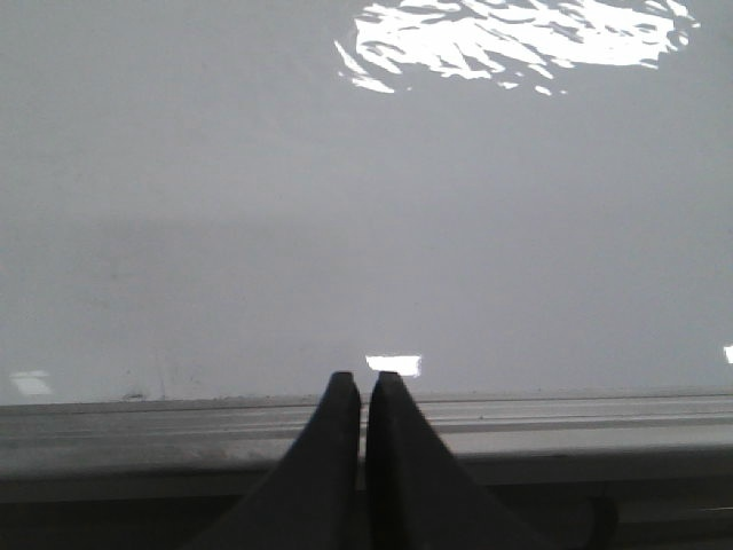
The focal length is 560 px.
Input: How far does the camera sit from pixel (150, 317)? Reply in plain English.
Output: In this image, the depth of pixel (150, 317) is roughly 6.5 inches.
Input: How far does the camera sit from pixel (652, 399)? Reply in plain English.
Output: In this image, the depth of pixel (652, 399) is roughly 6.7 inches.
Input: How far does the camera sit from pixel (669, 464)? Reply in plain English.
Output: In this image, the depth of pixel (669, 464) is roughly 6.4 inches.
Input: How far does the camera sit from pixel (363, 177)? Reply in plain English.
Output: In this image, the depth of pixel (363, 177) is roughly 7.0 inches.
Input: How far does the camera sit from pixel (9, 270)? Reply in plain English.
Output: In this image, the depth of pixel (9, 270) is roughly 6.4 inches.
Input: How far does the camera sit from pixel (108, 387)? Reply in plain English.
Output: In this image, the depth of pixel (108, 387) is roughly 6.4 inches.
